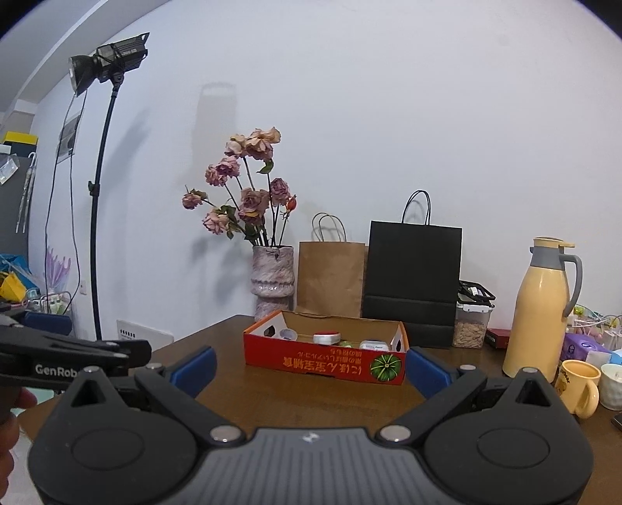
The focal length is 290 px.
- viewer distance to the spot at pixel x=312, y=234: 91.6 centimeters.
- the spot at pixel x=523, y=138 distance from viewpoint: 67.8 centimeters.
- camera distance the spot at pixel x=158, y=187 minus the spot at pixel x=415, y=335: 33.2 centimeters.
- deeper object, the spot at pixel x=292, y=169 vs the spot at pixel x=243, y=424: The spot at pixel x=292, y=169.
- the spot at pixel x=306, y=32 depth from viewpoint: 82.3 centimeters.
